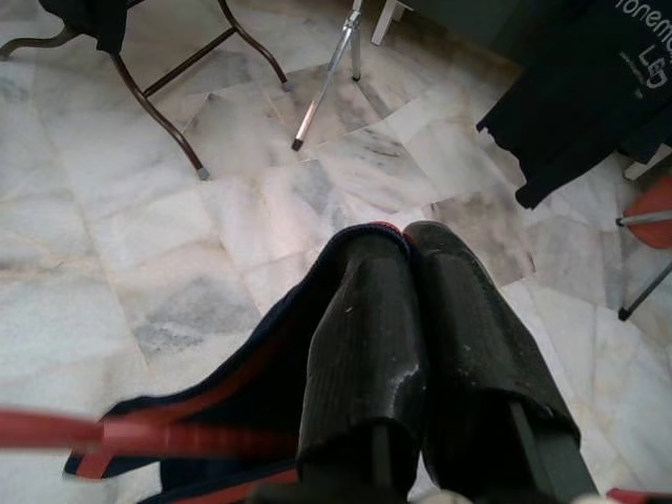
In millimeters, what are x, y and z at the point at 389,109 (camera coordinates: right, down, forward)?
(160, -442, 1364)

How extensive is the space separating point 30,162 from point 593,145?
1248 mm

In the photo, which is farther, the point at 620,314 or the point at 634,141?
the point at 620,314

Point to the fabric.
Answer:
[243, 390]

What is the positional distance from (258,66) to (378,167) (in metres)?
0.486

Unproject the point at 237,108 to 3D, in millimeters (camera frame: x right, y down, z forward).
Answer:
(-280, -382, 1169)

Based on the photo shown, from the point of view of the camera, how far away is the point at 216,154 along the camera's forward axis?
41.89 inches

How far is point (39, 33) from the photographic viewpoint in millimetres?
1121

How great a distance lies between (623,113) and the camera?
2.906 ft

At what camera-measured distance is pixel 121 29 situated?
22.95 inches

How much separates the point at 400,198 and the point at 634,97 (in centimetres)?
55.6

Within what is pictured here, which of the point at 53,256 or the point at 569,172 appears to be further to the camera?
the point at 569,172

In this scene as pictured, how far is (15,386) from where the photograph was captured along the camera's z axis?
2.361ft

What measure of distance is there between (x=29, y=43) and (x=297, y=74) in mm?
685

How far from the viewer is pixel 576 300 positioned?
1.144 meters

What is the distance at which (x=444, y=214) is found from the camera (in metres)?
1.177

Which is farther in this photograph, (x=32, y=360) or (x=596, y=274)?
(x=596, y=274)

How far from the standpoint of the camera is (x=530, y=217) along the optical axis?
1.274m
